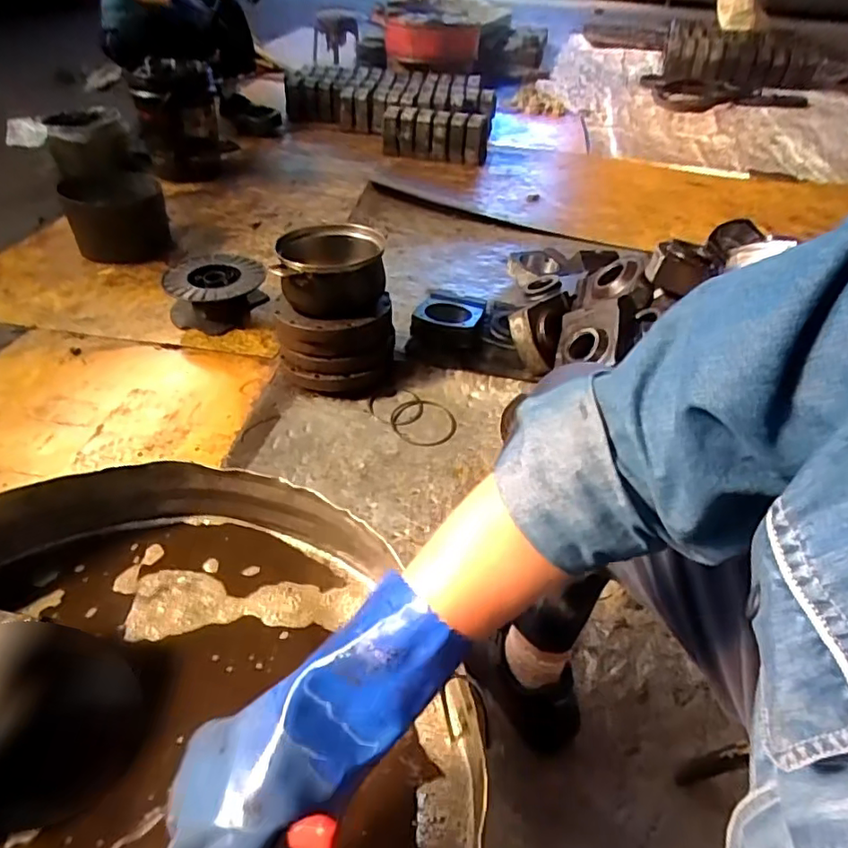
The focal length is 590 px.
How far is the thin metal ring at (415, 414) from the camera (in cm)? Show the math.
Endpoints: (388, 421), (456, 421)
Physical span ≈ 13.5 cm
Span in the image = 456 - 388 = 68 px
Distance = focal length * physical span / span in the image = 590 * 13.5 / 68 = 117.1 cm
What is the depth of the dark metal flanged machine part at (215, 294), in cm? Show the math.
Endpoints: (161, 281), (265, 281)
Physical span ≈ 24.5 cm
Span in the image = 265 - 161 = 104 px
Distance = focal length * physical span / span in the image = 590 * 24.5 / 104 = 139.0 cm
